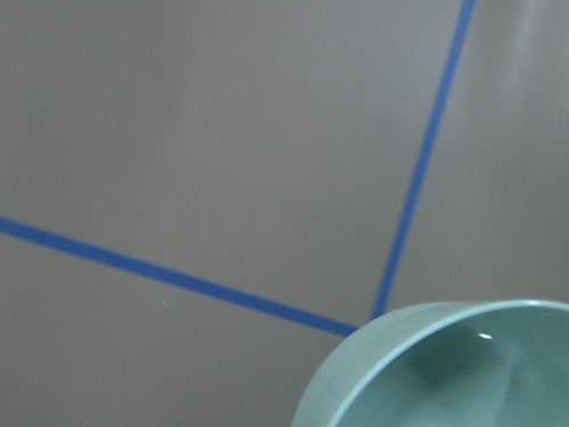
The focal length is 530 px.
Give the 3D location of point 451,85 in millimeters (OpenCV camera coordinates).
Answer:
(125, -96, 404)

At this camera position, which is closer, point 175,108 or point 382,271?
point 175,108

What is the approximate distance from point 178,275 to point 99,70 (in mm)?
140

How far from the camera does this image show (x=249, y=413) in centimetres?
36.6

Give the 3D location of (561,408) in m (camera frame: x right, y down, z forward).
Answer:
(0.102, 0.072, 0.199)

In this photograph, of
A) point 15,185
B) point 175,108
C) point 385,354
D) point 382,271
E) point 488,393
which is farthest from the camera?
point 382,271

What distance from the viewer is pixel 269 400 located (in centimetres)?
37.1

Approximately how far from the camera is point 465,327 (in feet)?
0.670

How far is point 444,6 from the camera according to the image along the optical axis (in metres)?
0.398

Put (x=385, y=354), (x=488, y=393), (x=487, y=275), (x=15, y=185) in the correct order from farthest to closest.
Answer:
(x=487, y=275) → (x=15, y=185) → (x=488, y=393) → (x=385, y=354)

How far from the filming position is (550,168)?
1.433 feet

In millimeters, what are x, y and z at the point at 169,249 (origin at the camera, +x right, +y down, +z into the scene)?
(-76, 24, 345)

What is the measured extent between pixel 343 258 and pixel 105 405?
0.623 ft

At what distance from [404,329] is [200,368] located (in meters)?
0.222

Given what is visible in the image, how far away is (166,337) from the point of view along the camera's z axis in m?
0.347

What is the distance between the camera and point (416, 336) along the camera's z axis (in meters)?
0.158

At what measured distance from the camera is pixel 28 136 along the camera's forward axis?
0.315m

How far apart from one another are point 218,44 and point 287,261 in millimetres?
154

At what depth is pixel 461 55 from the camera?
0.405 meters

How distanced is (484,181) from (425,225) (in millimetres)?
61

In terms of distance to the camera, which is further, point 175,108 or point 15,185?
point 175,108

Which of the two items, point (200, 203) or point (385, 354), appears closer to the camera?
point (385, 354)

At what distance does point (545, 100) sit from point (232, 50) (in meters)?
0.256
